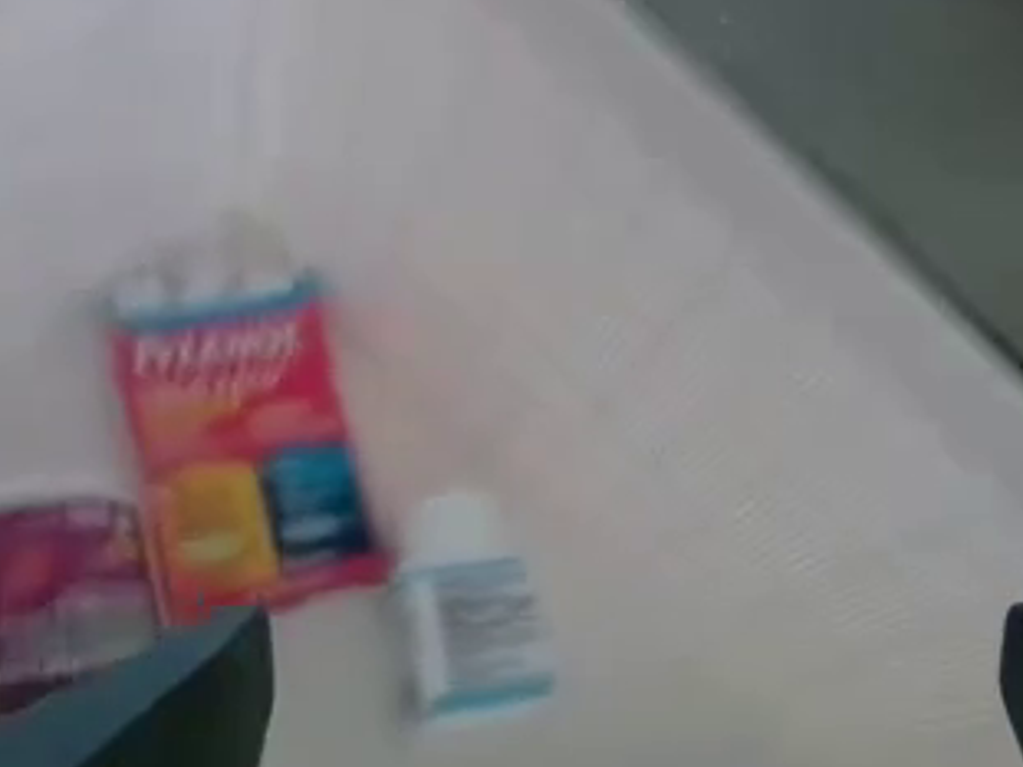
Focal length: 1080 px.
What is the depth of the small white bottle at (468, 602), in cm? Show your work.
Real size ~ 8.2 cm
Endpoints: (449, 493), (487, 707)
Apparent size = sqrt((487 - 449)**2 + (707 - 493)**2) = 217 px
Distance = focal length * real size / apparent size = 1080 * 8.2 / 217 = 40.8 cm
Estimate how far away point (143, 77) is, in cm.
32.6
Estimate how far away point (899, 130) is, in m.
2.070
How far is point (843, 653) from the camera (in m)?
0.365
